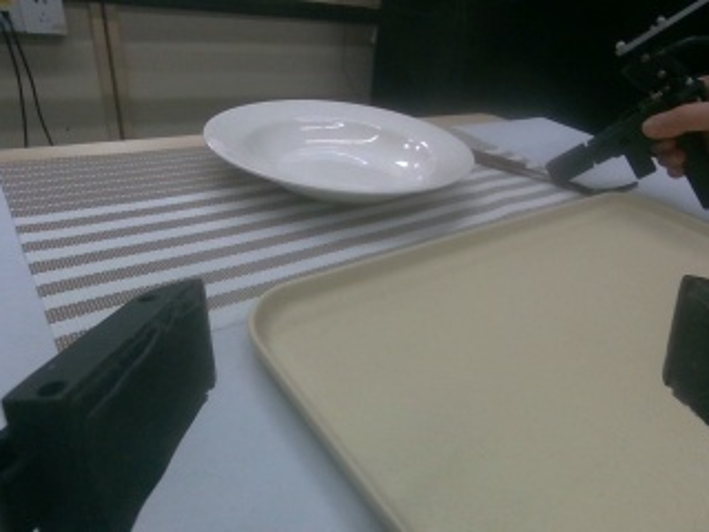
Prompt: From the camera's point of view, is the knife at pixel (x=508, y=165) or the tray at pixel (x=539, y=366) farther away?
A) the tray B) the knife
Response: B

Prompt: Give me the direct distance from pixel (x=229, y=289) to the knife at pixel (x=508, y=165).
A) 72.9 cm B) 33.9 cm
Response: B

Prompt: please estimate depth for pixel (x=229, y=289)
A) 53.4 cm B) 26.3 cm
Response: B

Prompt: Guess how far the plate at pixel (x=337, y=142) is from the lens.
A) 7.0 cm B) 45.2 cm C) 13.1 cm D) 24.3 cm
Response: B

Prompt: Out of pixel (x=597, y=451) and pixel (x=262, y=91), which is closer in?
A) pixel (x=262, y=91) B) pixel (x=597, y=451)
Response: B

